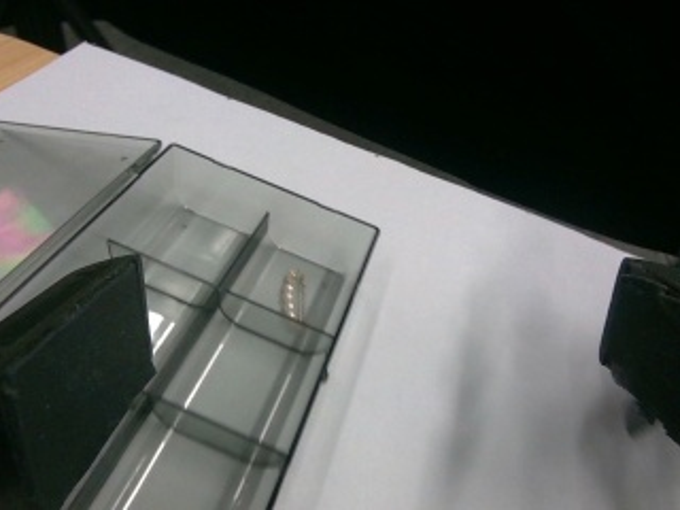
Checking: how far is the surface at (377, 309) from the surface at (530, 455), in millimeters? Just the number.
108

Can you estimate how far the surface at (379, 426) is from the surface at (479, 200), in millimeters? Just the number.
205

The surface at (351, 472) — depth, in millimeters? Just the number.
206

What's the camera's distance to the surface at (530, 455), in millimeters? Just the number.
232

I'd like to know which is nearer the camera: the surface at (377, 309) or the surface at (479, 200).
surface at (377, 309)

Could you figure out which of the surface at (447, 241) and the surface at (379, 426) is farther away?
surface at (447, 241)

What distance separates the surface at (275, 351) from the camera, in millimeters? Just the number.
232

